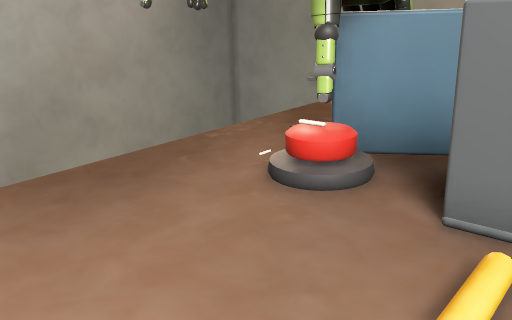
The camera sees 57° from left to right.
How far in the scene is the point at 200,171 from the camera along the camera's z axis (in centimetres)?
45.6

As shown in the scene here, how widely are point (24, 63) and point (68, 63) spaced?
20.6 centimetres

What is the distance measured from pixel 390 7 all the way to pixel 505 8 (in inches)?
7.91

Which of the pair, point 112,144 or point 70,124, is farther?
point 112,144

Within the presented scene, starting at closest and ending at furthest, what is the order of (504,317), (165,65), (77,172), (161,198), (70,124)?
(504,317) < (161,198) < (77,172) < (70,124) < (165,65)

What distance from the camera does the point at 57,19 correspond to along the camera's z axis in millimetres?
2151

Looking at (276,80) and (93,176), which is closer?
(93,176)

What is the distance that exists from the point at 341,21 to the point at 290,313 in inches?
11.96

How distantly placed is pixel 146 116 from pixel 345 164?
91.93 inches

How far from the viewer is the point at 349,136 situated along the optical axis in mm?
410

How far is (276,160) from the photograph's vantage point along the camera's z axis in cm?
43.1

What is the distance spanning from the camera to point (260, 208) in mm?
365

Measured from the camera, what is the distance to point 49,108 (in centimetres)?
219.4

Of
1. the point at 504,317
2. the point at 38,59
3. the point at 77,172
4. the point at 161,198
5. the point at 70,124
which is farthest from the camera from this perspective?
the point at 70,124

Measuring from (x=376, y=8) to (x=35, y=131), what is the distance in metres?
2.038

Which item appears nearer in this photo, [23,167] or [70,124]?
[23,167]

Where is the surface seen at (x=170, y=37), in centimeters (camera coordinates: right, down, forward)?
(-48.5, -69.5, 265.7)

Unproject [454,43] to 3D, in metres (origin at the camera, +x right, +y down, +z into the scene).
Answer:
(0.184, -0.108, 0.434)

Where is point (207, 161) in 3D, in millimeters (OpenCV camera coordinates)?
(-50, 2, 487)

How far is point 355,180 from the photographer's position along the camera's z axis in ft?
1.312

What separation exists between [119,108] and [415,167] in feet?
7.316

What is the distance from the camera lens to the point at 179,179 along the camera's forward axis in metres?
0.435

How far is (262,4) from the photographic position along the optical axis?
9.241 feet
